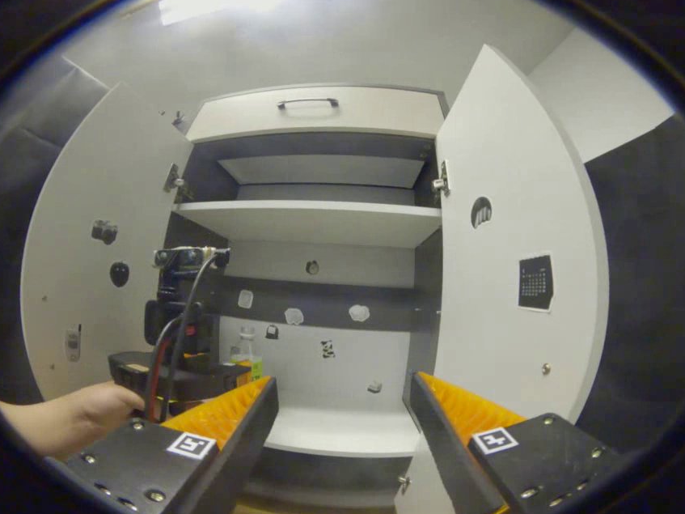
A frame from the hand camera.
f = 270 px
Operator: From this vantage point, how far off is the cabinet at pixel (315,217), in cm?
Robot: ~44.3cm
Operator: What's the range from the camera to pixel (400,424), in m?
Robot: ~0.446m
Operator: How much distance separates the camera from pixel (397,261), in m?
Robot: ~0.648m
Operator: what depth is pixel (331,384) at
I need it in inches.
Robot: ~23.6in
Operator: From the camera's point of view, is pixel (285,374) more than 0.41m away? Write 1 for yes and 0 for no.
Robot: 1
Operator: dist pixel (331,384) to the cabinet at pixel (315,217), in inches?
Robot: ~19.0in
